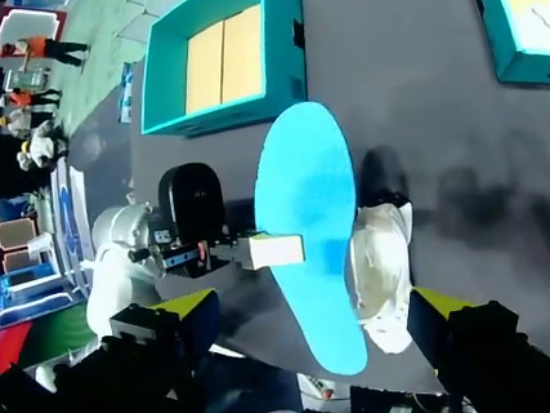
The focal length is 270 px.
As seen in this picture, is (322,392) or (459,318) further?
(322,392)

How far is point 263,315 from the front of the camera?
2.093 ft

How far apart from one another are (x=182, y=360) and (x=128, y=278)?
313 mm

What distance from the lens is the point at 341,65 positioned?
0.44m

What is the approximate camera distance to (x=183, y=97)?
67.4 centimetres

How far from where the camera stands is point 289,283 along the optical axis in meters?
0.23

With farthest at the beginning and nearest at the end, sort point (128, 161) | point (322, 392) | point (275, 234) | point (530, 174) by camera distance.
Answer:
point (128, 161) → point (322, 392) → point (530, 174) → point (275, 234)

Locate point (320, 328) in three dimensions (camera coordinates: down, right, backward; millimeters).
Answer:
(112, 38, -230)

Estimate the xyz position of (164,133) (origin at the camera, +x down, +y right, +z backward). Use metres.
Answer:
(-0.168, -0.268, -0.600)

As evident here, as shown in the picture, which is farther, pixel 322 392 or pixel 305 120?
pixel 322 392

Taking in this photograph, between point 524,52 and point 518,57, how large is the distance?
0.02 meters

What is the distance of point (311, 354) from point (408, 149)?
1.635ft

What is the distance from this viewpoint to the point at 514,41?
0.18 m

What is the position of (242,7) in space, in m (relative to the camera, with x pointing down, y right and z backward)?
(-0.464, -0.094, -0.519)

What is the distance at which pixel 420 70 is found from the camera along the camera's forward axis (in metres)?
0.36

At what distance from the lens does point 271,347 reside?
2.115ft

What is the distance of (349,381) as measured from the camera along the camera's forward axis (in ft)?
1.74

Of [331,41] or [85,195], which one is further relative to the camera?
[85,195]

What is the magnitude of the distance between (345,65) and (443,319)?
0.47 m

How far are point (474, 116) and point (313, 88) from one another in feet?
0.97

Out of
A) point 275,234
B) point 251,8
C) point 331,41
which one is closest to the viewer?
point 275,234

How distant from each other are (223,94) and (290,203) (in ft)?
1.58

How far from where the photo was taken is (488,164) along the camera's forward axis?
12.96 inches
